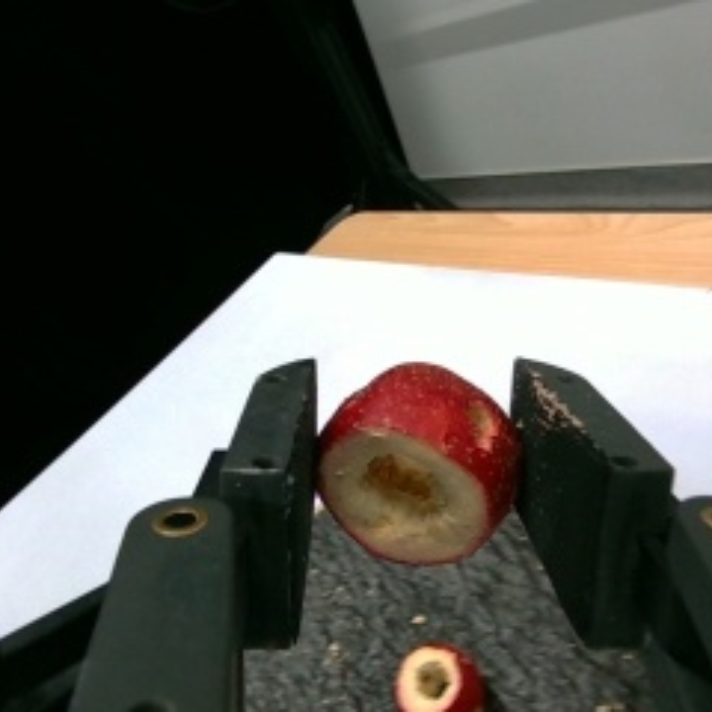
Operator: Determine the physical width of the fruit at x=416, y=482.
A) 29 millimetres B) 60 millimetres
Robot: A)
